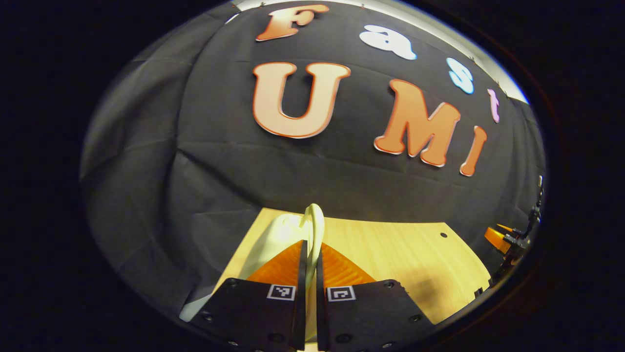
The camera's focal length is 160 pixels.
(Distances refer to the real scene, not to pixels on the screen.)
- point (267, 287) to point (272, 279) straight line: 1.4 cm
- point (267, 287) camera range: 6.1 cm
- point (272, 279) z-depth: 7.4 cm
